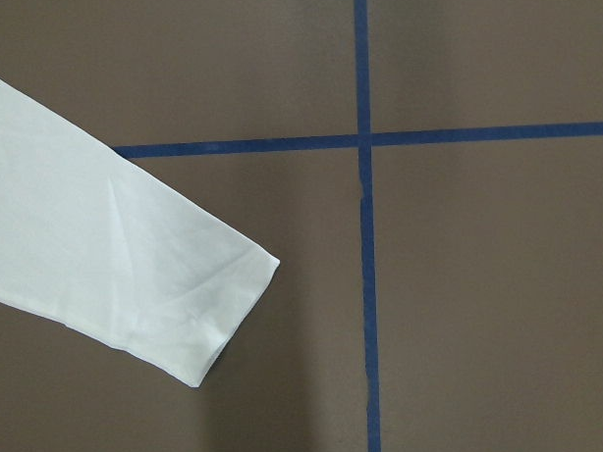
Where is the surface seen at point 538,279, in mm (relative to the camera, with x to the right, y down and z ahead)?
(177, 40, 338)

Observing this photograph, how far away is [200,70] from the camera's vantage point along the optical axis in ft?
1.195

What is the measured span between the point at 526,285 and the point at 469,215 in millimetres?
68

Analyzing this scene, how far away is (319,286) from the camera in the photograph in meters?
0.355

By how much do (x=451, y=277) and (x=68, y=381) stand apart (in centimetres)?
32.2

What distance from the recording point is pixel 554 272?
0.337m

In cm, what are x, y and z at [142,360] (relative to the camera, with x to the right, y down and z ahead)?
(-12.9, 11.0, 37.1)

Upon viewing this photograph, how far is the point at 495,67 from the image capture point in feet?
1.118

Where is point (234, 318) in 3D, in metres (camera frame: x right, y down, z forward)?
(-0.053, 0.073, 0.361)

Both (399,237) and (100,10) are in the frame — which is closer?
(399,237)

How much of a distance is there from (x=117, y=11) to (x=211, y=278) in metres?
0.232

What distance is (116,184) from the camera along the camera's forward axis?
0.371 meters

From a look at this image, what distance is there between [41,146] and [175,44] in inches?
5.51

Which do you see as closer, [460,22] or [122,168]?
[460,22]

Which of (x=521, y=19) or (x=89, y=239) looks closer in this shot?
(x=521, y=19)

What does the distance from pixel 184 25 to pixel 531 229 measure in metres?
0.314

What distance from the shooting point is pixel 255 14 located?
1.179 feet

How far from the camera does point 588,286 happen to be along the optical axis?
335 mm

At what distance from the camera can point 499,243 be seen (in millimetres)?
341

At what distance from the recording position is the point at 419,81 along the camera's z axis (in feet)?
1.137

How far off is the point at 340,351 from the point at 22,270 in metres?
0.272
